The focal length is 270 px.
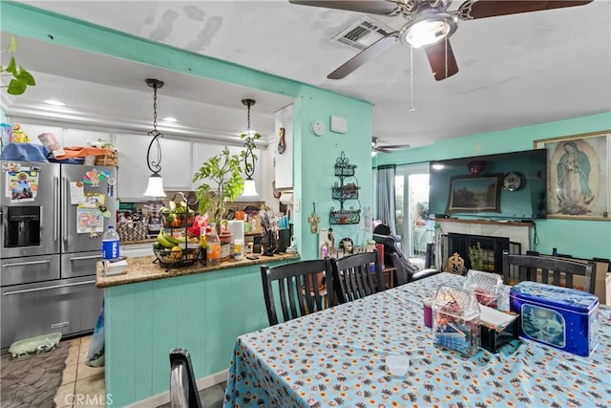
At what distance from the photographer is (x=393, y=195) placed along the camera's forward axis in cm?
564

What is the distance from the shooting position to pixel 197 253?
76.2 inches

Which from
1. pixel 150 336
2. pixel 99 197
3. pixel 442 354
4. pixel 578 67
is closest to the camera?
pixel 442 354

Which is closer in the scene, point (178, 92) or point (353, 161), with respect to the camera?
point (178, 92)

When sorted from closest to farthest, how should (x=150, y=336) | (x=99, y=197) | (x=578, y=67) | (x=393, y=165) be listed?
1. (x=150, y=336)
2. (x=578, y=67)
3. (x=99, y=197)
4. (x=393, y=165)

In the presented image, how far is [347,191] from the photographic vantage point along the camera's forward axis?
8.67 feet

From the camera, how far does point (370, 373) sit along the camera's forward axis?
0.90m

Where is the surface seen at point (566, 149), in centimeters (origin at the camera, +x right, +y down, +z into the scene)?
(336, -70, 346)

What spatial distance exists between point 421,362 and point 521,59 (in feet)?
7.54

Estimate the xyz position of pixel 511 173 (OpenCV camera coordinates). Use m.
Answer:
(2.94, -0.44, 3.84)

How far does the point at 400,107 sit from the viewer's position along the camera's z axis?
9.96 feet

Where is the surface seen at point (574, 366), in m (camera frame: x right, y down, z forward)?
(0.94, 0.57, 0.94)

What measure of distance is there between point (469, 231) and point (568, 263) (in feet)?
9.63

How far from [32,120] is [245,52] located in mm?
2989

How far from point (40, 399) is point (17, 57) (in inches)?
88.5

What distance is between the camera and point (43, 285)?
2562mm

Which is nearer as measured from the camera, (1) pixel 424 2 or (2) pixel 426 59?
(1) pixel 424 2

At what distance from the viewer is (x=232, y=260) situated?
6.92ft

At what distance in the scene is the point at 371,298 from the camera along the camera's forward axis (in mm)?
1591

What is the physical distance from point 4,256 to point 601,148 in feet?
21.1

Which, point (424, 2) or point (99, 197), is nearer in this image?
point (424, 2)

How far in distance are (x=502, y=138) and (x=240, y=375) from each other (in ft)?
15.3

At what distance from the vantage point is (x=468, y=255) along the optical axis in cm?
432
